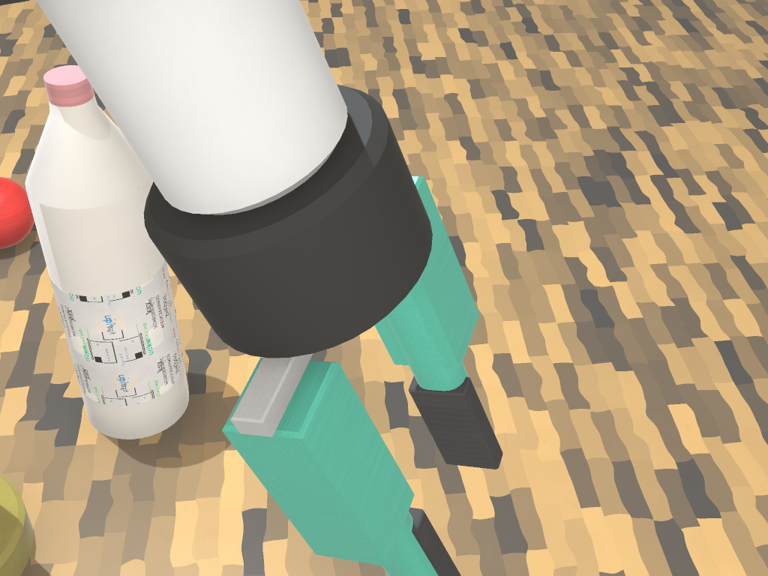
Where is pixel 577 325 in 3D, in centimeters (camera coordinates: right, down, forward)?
(18.7, 3.7, 90.9)

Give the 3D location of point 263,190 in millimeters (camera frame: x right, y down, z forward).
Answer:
(-23, -19, 183)

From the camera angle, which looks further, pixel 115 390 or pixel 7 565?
pixel 115 390

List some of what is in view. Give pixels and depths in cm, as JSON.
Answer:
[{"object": "bottle", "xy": [106, 265], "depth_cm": 67.8}]

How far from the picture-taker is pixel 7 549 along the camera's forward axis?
664mm

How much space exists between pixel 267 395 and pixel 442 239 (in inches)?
3.21

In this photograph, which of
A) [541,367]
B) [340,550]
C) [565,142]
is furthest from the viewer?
[565,142]

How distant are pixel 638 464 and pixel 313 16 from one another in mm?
971

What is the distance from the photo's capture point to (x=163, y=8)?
6.18 inches

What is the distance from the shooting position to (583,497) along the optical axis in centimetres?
74.7

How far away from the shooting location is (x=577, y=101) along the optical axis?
1.270 m

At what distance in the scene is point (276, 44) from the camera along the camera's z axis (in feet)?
0.563

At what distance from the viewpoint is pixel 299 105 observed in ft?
0.588

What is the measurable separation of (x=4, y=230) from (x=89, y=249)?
0.346 metres

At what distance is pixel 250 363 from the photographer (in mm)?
864

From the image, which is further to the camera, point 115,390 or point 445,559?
point 115,390

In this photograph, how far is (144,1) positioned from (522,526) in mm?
631

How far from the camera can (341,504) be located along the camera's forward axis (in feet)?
0.716
